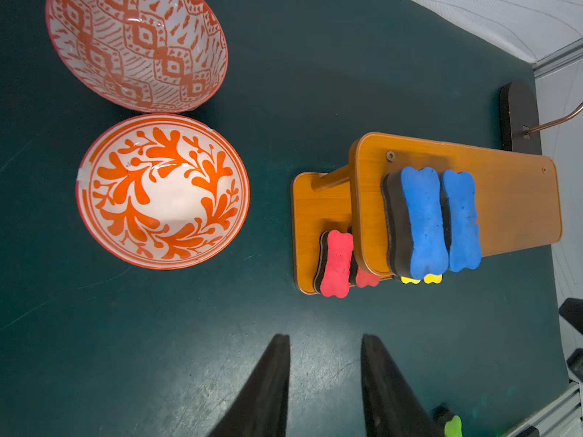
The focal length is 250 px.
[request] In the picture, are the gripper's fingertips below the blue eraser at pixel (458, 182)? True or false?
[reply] True
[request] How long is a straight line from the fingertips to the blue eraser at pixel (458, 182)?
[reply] Roughly 0.150m
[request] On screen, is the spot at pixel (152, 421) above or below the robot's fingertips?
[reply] Below
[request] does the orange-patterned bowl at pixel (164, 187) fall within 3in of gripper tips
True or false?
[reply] False
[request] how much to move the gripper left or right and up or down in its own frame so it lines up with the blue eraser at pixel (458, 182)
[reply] 0.099m to the right; 0.023m up
